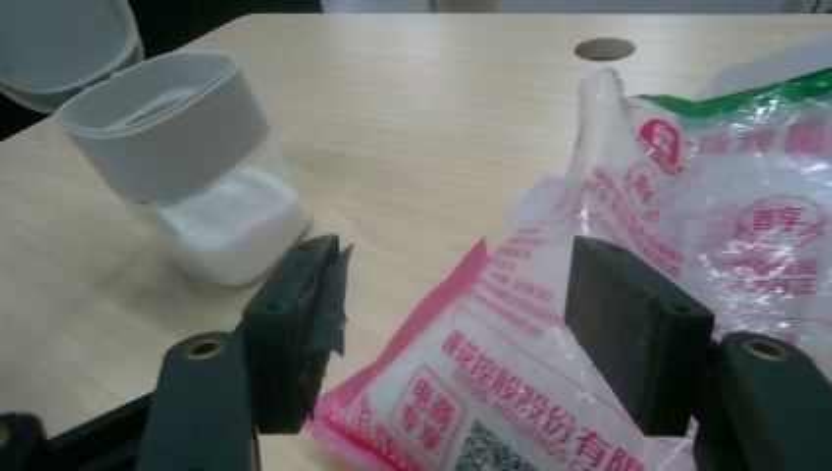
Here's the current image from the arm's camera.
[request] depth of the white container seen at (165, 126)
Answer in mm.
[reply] 173 mm
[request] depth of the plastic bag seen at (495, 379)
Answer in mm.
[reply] 121 mm
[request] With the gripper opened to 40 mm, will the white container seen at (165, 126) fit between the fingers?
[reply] No
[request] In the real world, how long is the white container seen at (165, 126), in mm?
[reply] 125 mm
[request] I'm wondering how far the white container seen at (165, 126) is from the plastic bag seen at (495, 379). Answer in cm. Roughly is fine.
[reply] 16 cm
